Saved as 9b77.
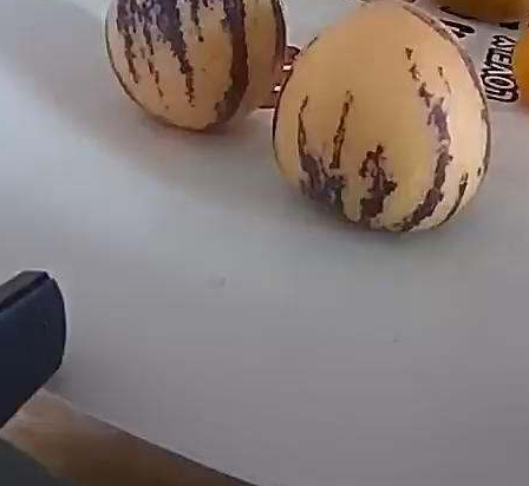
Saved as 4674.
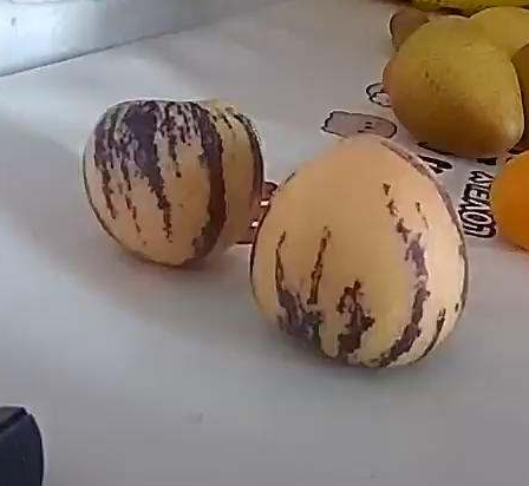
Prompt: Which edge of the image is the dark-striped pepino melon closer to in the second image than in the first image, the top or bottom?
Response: bottom

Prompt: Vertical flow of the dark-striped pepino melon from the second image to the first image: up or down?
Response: up

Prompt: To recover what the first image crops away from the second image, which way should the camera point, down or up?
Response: up

